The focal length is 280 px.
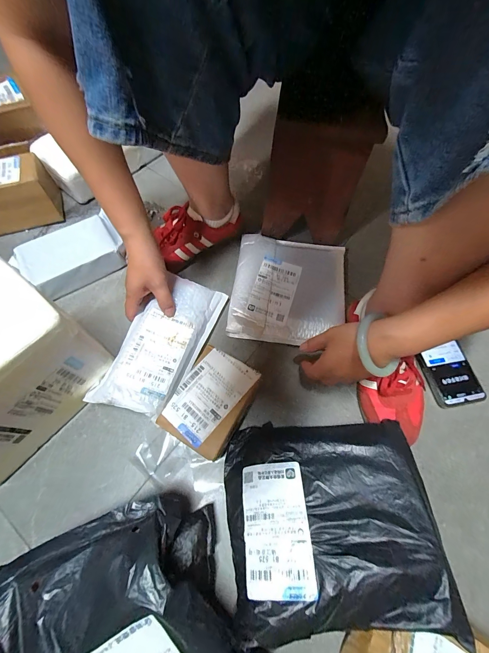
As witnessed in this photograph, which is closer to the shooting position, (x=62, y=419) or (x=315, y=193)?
(x=62, y=419)

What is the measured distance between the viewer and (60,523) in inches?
14.68

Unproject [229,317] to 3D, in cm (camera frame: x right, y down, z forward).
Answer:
(-2.7, -1.6, 49.3)

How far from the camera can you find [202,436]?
35.2cm

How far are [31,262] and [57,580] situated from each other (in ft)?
1.612

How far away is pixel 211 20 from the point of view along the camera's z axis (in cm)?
22.4

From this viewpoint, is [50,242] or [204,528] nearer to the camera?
[204,528]

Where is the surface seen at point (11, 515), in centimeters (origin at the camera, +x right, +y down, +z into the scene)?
(-31.4, 25.5, 37.5)

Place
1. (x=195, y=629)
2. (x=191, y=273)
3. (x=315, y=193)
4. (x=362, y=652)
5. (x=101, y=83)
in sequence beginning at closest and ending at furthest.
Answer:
(x=101, y=83), (x=195, y=629), (x=362, y=652), (x=315, y=193), (x=191, y=273)

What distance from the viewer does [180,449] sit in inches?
16.43

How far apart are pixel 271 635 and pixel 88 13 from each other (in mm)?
537

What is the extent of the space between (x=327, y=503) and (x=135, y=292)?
0.387 m

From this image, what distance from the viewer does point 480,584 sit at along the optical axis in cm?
36.4

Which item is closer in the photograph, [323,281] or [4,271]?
[4,271]

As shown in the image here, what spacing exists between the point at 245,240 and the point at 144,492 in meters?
0.469

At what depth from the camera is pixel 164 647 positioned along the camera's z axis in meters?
0.254

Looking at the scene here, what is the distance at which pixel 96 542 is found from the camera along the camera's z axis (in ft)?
0.943

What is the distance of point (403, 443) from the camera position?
37.5 centimetres

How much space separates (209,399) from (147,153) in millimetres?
646

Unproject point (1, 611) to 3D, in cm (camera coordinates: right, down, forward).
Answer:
(-22.9, 26.9, 26.2)

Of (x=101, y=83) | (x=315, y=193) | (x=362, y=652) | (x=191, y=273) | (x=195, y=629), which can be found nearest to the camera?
(x=101, y=83)

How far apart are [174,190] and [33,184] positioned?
27.2 cm

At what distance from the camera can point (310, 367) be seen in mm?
419
